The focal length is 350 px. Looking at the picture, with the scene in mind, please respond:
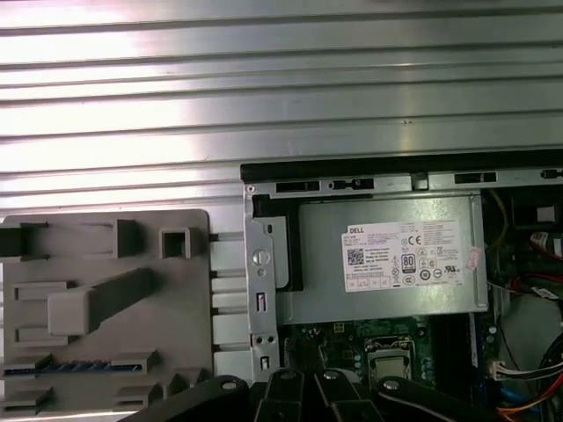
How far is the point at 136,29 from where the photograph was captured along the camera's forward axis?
1.256 feet

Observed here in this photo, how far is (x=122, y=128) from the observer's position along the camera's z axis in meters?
0.380

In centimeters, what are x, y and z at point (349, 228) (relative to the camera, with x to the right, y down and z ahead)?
(4.4, 0.8, 22.3)

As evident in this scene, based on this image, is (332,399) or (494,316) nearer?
(332,399)

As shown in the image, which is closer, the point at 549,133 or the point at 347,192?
the point at 347,192

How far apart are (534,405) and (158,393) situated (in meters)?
0.366

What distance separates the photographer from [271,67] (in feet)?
1.261

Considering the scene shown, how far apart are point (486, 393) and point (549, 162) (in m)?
0.241

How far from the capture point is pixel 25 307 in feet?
1.195

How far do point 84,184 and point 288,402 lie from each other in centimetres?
36.5

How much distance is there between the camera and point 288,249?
212 mm

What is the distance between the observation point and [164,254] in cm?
33.3

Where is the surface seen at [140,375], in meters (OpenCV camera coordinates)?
(-0.147, 0.168, 0.363)

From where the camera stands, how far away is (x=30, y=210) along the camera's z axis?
376 mm

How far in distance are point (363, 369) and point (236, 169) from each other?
0.249 meters

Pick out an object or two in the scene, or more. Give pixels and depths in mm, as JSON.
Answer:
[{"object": "thin strip", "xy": [80, 364], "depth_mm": 355}, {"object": "grey fixture", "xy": [106, 300], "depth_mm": 264}]

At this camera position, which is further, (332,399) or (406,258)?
(406,258)

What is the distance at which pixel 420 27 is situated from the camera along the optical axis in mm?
389
